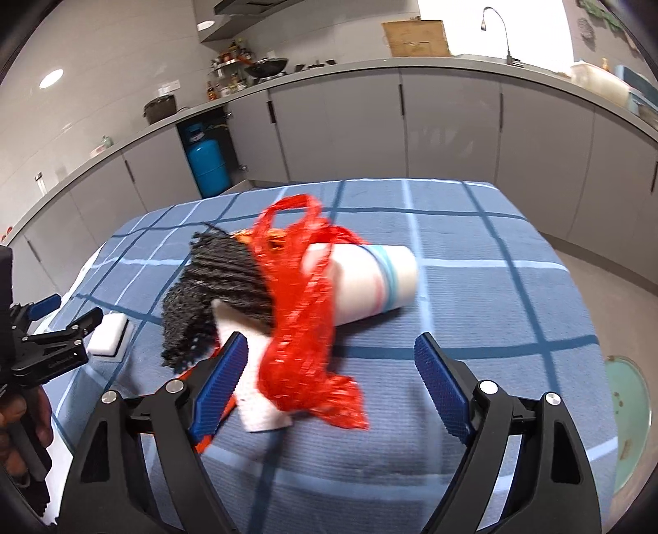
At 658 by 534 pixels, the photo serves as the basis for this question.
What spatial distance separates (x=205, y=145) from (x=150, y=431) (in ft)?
6.394

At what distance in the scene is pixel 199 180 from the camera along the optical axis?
5.257ft

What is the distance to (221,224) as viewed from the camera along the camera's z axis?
0.389 metres

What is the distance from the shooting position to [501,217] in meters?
0.288

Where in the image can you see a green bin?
[629, 410]

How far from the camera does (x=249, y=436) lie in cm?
14.5

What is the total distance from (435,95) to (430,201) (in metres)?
0.813

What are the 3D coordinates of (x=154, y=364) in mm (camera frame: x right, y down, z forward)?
(-178, 95, 200)

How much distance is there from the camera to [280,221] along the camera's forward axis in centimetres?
35.0

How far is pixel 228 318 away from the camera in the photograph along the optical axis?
17.9cm

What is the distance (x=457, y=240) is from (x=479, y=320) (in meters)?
0.114

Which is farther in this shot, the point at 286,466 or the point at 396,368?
the point at 396,368

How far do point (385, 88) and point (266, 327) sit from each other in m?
1.135

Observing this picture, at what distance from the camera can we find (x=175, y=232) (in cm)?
41.1

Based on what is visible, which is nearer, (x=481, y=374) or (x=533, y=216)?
(x=481, y=374)

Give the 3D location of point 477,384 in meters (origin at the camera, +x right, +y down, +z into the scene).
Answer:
(0.049, 0.038, 0.067)

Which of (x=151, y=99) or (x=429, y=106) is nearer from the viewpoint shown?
(x=429, y=106)

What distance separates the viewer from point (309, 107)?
3.796 feet
